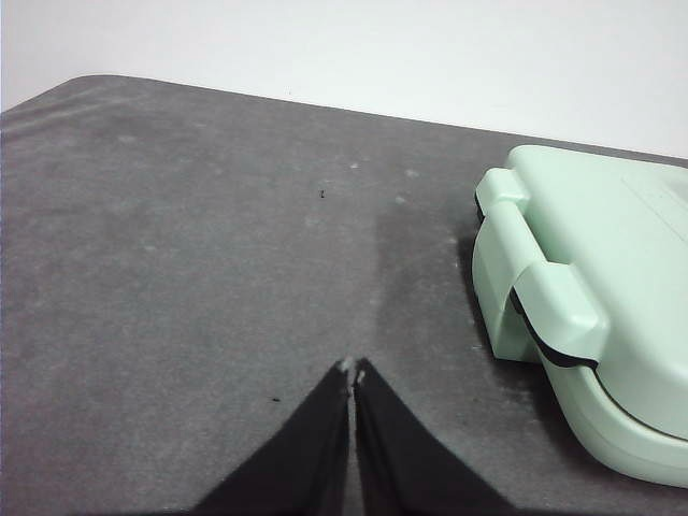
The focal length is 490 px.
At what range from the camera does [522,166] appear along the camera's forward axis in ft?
1.166

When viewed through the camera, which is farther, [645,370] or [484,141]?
[484,141]

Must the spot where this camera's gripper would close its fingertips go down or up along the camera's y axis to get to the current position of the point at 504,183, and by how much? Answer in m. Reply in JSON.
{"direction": "up", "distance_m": 0.082}

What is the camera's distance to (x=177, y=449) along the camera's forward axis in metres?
0.225

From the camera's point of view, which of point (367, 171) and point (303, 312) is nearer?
point (303, 312)

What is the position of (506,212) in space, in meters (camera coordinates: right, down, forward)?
(0.100, -0.030, 0.316)

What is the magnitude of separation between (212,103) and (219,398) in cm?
49.2

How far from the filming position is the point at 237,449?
0.753ft

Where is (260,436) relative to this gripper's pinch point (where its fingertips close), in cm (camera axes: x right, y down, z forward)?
(-4.5, 5.7, 11.3)

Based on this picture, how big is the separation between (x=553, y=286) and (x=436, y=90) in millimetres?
506

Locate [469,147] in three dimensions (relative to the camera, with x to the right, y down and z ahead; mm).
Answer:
(149, -142, 624)

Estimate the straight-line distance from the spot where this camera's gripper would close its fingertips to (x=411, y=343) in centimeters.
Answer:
18.7

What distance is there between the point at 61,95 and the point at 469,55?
517 mm

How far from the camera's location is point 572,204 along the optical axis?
0.978ft

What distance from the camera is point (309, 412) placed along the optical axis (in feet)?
0.306

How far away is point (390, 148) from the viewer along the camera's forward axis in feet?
1.921

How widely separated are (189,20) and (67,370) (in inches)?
21.04

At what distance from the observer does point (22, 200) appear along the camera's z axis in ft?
1.257

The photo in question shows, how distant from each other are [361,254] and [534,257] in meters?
0.148

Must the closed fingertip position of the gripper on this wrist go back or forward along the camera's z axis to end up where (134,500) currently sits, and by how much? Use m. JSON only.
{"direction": "forward", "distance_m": 0.081}

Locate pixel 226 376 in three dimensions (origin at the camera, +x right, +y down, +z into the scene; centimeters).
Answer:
(-6.8, 6.4, 26.4)

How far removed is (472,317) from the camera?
33.4 cm

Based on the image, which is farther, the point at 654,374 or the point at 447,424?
the point at 447,424

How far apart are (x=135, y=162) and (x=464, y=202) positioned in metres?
0.320

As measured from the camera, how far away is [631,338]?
0.205 meters

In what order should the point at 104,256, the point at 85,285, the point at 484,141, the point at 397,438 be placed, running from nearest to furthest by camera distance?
the point at 397,438 → the point at 85,285 → the point at 104,256 → the point at 484,141

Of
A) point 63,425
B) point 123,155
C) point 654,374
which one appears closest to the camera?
point 654,374
